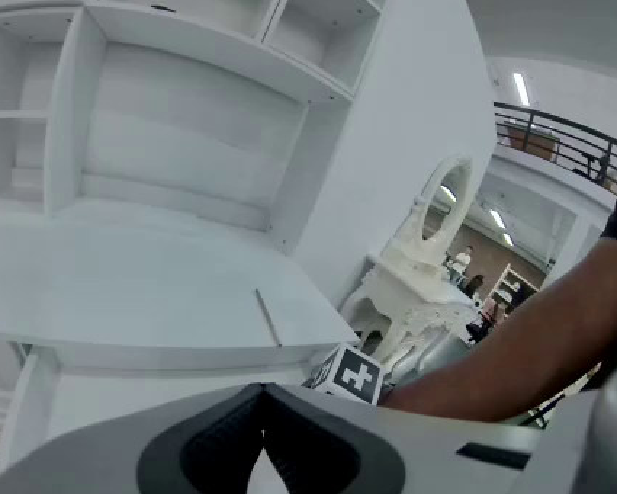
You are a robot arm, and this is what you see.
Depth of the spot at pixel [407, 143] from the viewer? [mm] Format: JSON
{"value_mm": 1103}

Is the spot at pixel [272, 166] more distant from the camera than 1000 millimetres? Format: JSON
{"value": false}

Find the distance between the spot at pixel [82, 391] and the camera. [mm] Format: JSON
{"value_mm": 177}

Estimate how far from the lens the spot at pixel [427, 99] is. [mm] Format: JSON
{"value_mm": 1041}

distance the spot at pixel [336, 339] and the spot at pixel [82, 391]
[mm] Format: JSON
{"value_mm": 467}

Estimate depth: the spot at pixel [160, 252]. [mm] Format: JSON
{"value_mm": 415}

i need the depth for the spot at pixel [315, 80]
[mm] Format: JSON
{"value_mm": 526}

